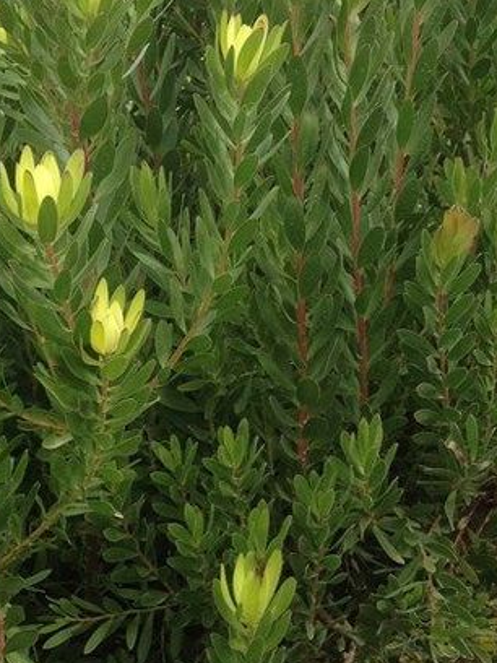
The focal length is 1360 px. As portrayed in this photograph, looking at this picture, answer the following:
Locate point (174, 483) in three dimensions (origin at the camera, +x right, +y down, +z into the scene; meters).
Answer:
(-0.10, 0.20, 1.87)

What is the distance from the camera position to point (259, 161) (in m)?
1.64

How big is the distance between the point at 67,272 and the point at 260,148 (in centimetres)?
30

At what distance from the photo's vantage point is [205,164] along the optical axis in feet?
6.18

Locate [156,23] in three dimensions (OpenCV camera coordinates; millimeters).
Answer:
(-129, -433, 1887)

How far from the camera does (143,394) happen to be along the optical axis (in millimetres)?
1602

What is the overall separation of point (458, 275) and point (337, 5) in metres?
0.40

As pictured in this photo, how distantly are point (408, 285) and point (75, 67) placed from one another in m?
0.60

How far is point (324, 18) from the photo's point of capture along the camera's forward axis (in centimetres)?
176

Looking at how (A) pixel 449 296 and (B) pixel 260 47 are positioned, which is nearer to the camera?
(B) pixel 260 47

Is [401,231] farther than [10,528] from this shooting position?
Yes

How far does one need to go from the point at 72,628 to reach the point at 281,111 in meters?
0.75

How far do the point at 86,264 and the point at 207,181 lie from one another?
0.44m

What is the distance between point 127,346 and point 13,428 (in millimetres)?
502

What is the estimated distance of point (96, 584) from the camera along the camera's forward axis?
1.99 meters

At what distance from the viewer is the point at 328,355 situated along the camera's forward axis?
192 centimetres

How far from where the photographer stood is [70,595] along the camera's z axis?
2002 millimetres

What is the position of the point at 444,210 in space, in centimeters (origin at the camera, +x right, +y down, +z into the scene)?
(30, -19, 211)

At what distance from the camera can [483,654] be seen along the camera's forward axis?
2141 mm

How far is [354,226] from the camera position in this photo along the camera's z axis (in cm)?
185
